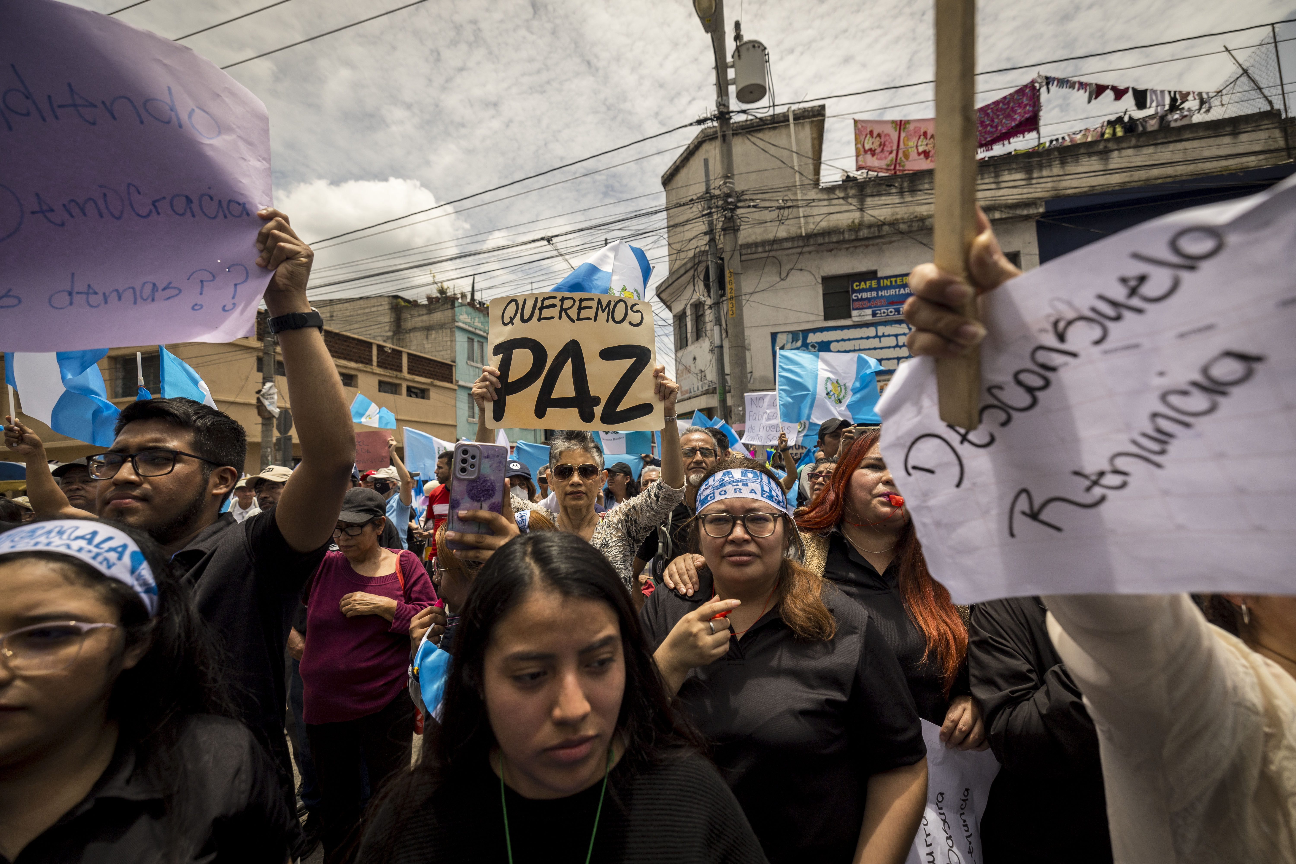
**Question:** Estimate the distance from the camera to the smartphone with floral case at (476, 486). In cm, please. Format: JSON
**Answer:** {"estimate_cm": 104.7}

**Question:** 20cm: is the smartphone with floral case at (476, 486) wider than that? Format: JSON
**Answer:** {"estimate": false}

